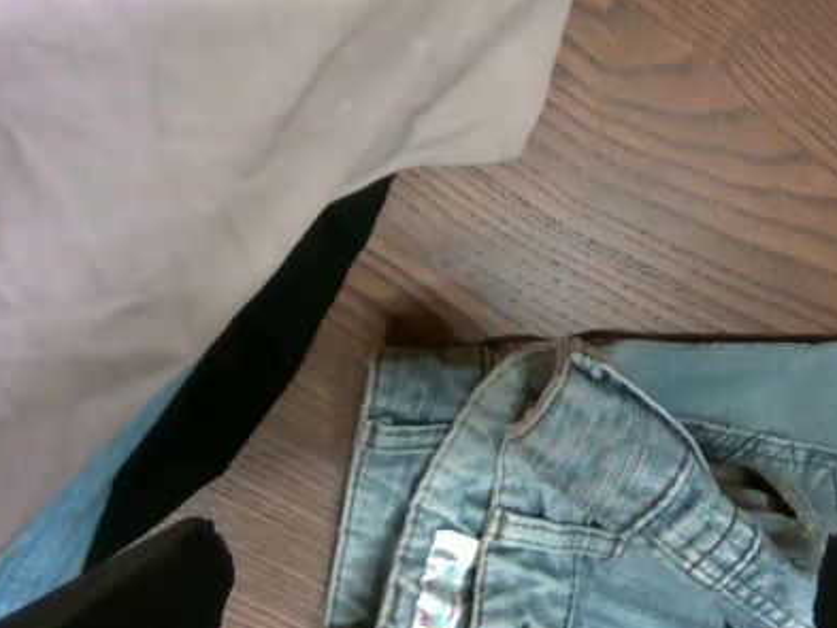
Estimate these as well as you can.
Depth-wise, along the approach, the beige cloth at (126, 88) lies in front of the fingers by 4.8 in.
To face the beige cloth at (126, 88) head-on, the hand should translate 4.2 in to the left and 1.8 in up.
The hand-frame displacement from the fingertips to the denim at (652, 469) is 1.7 in to the right, 2.8 in down and 4.3 in forward.
